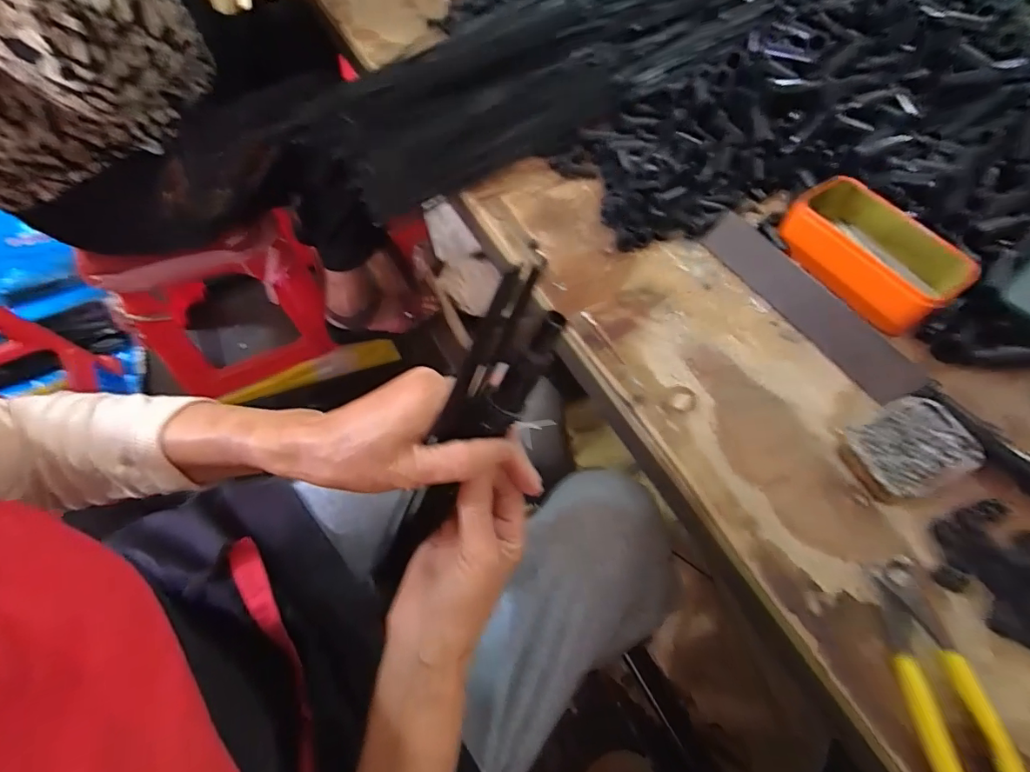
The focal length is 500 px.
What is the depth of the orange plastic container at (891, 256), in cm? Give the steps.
Endpoints: (801, 194), (942, 307)
Actual size ≈ 16.5 cm
Size in pixels = √((942 - 801)² + (307 - 194)²) = 181 px
Depth = focal length × actual size / size in pixels = 500 × 16.5 / 181 = 45.6 cm
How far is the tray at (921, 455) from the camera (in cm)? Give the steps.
Endpoints: (862, 483), (958, 419)
Actual size ≈ 8.8 cm
Size in pixels = √((958 - 862)² + (483 - 419)²) = 115 px
Depth = focal length × actual size / size in pixels = 500 × 8.8 / 115 = 38.3 cm
